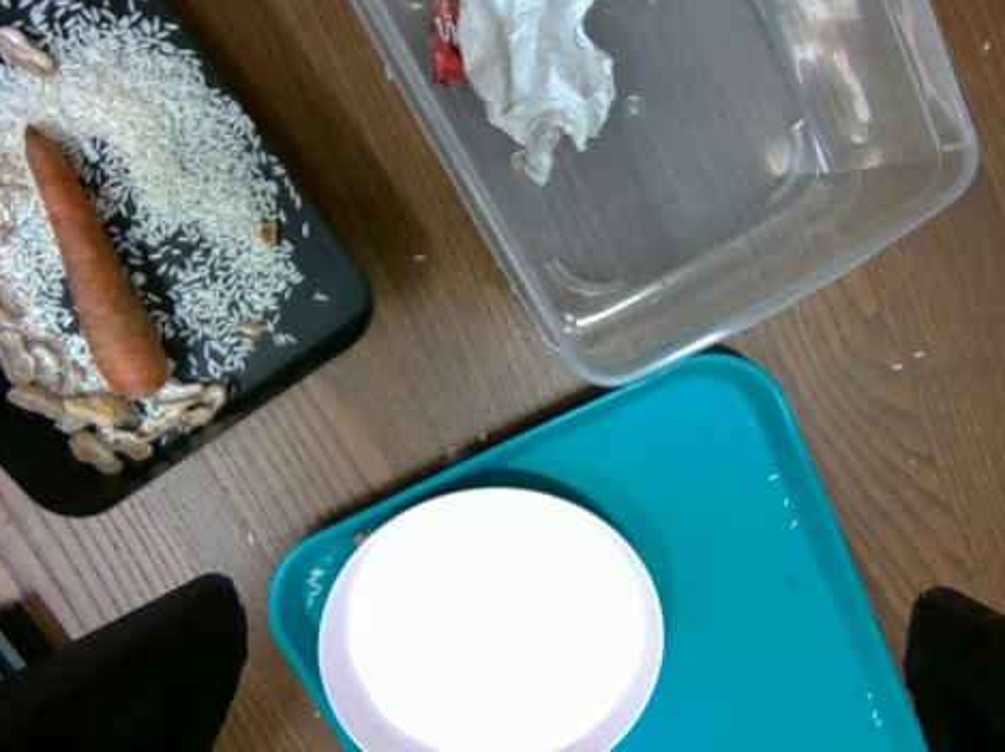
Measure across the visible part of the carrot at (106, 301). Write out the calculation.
Real size ≈ 13.0 cm
Edge pixels: (32, 128), (147, 396)
Size in pixels = √((147 − 32)² + (396 − 128)²) = 292 px
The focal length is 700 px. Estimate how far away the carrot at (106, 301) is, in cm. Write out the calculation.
Distance from the camera = focal length × real size / size in pixels = 700 × 13.0 / 292 = 31.2 cm
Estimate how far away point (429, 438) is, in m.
0.370
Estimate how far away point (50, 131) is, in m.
0.313
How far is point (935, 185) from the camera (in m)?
0.362
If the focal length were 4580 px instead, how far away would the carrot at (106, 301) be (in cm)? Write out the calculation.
Distance from the camera = focal length × real size / size in pixels = 4580 × 13.0 / 292 = 203.9 cm
